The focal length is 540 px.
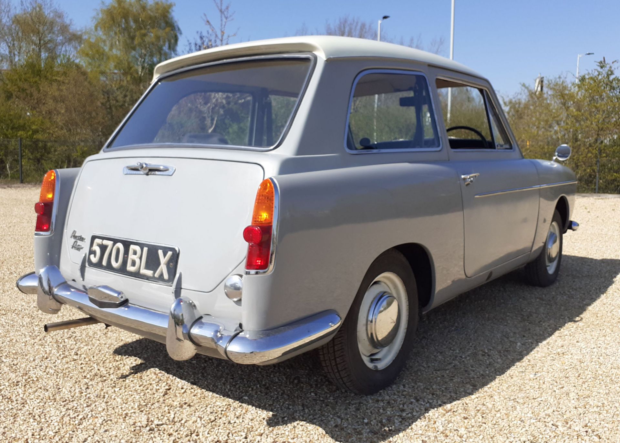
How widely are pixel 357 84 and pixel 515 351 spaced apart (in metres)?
2.06

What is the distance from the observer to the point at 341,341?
2.62 meters

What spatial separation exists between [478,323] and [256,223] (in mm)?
2542

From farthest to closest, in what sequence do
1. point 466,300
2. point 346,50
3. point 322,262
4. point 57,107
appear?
point 57,107, point 466,300, point 346,50, point 322,262

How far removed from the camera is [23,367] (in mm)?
3234

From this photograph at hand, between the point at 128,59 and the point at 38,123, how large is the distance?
1516 cm

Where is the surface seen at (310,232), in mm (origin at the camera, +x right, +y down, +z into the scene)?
(1, 46, 2322)

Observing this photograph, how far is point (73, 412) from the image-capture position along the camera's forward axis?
2709 millimetres

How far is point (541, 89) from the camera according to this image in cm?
1833

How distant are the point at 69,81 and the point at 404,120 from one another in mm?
21496

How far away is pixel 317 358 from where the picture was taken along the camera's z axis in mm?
3434

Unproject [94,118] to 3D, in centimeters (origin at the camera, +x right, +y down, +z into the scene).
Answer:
(-856, -411, 2153)

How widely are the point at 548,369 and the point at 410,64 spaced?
6.68ft

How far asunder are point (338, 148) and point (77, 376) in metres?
2.00

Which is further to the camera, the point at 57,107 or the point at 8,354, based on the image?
the point at 57,107

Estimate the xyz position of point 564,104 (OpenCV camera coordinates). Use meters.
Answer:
(7.56, -3.48, 16.09)

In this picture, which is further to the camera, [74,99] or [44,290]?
[74,99]

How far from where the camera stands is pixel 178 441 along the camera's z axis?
8.09 feet

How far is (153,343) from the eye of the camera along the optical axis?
364 cm

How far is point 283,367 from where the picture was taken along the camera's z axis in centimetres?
329

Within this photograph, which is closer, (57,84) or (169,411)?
(169,411)

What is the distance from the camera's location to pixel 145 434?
252 centimetres

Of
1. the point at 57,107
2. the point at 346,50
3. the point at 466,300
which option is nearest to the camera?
the point at 346,50
